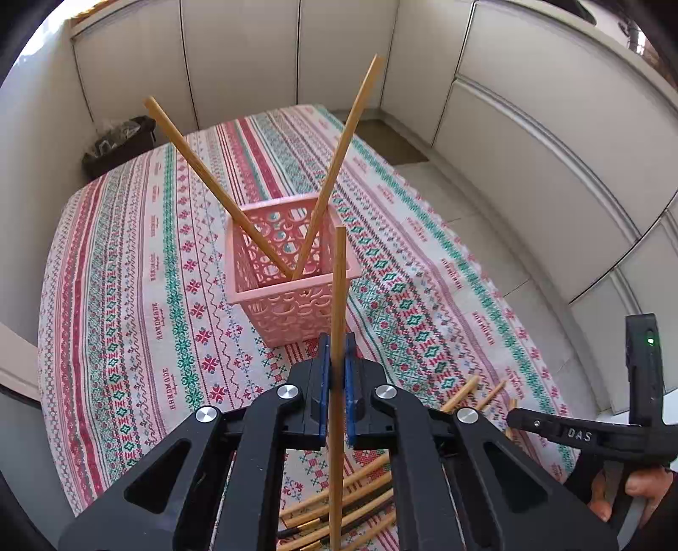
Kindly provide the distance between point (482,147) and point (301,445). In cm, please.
My estimate is 86.7 centimetres.

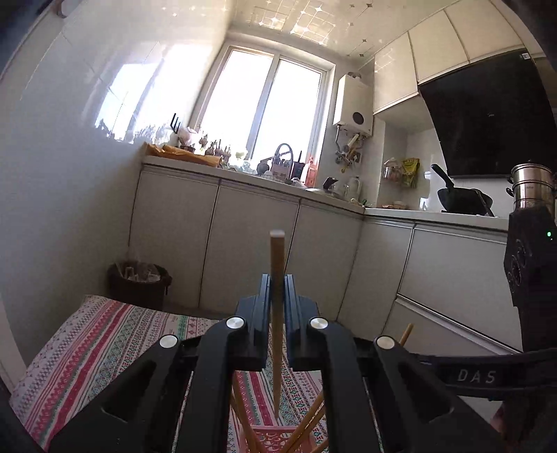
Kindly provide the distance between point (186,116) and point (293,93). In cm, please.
My estimate is 95.0 centimetres.

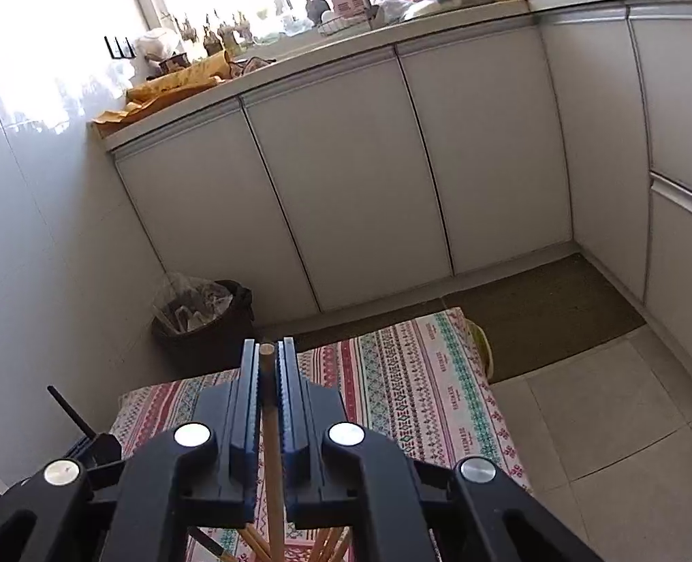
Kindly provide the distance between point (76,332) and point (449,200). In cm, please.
My estimate is 93.7 centimetres.

